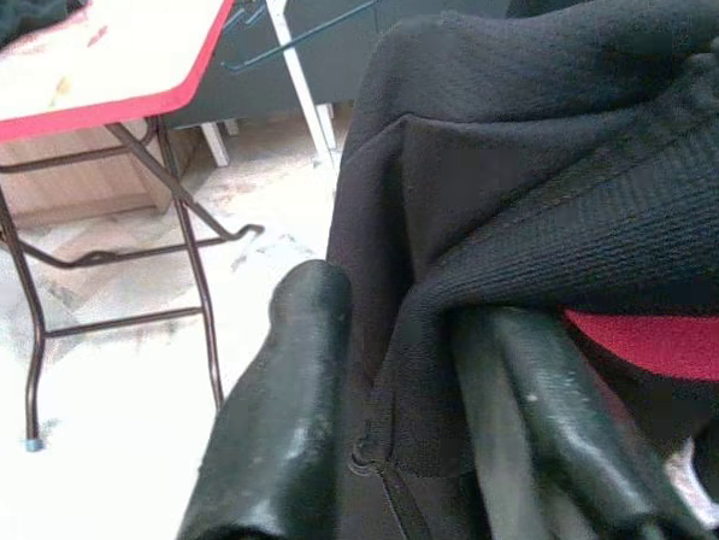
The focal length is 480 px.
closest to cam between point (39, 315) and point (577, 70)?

point (577, 70)

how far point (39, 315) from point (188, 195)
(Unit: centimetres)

42.6

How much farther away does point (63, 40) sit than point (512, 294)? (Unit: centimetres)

47.6

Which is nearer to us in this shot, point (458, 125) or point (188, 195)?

point (458, 125)

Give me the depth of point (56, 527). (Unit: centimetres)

85.8

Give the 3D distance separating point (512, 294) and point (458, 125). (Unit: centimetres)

3.3

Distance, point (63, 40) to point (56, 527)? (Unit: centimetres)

80.8

